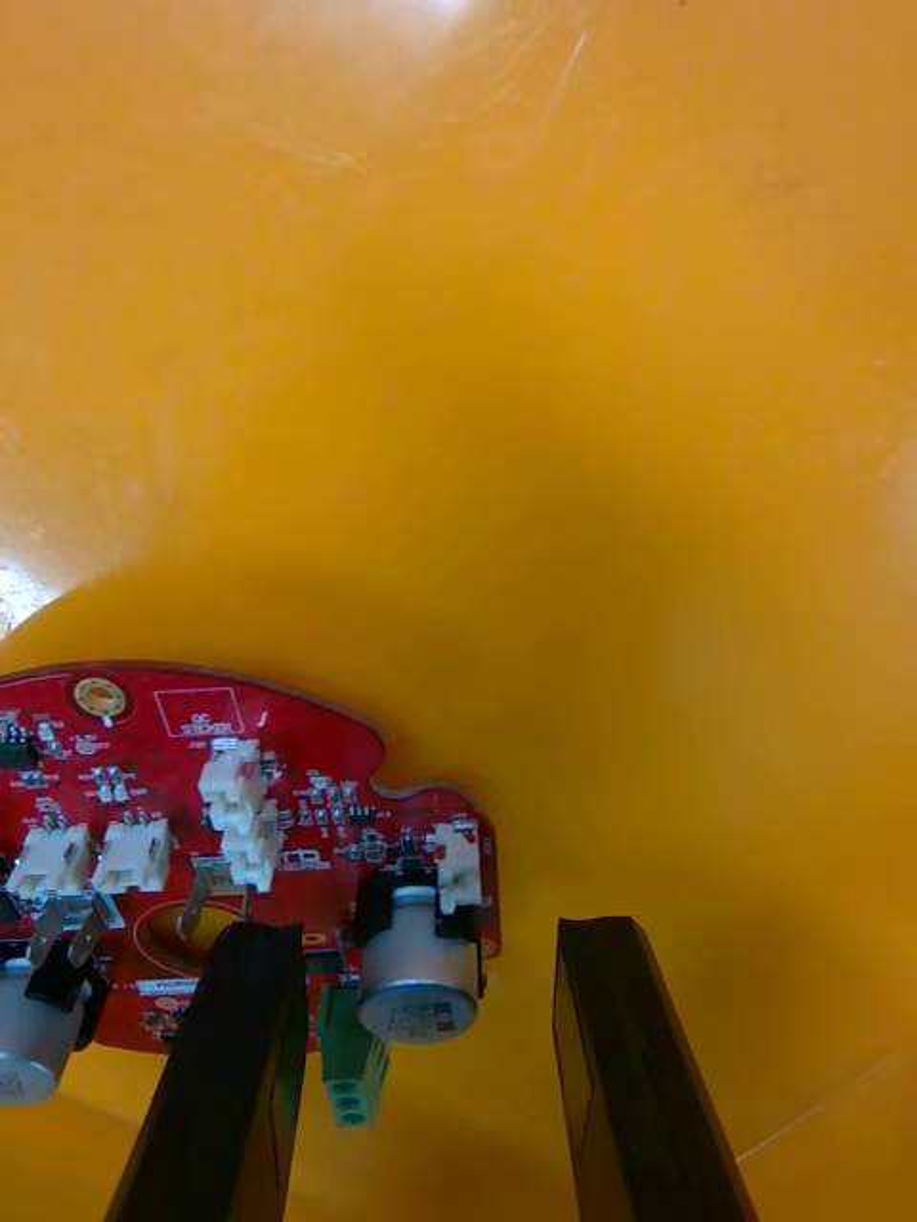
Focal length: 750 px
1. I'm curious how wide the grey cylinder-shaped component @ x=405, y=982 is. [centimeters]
The estimated width of the grey cylinder-shaped component @ x=405, y=982 is 1.5 centimeters.
